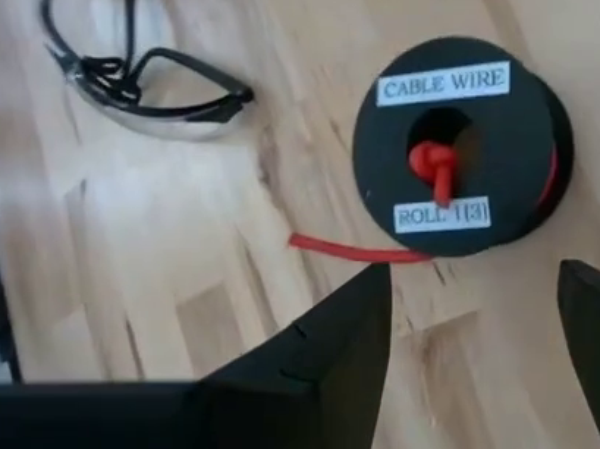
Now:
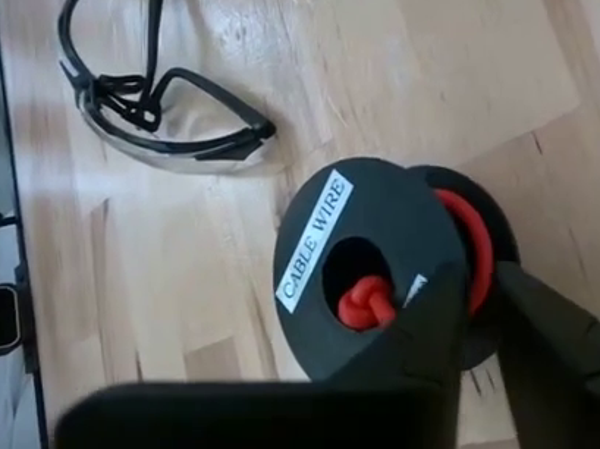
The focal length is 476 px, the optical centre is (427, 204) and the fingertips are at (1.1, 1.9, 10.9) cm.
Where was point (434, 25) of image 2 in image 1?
out of view
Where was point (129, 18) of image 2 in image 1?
[99, 8]
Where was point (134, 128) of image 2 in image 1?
[118, 102]
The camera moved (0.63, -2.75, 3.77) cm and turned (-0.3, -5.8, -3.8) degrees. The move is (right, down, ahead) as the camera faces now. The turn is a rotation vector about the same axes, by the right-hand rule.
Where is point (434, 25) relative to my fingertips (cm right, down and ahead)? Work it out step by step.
In image 1: out of view, so can't triangulate
Depth by eye ~ 15.3 cm
Right of the camera = (x - centre x) * depth / focal length = (434 - 427) * 15.3 / 476 = 0.2 cm
Down from the camera = (y - centre y) * depth / focal length = (25 - 204) * 15.3 / 476 = -5.8 cm
Offset = (right, down, depth) - fingertips = (0.2, -5.8, 15.3) - (1.1, 1.9, 10.9) = (-0.9, -7.7, 4.4) cm
Between the fingers? no
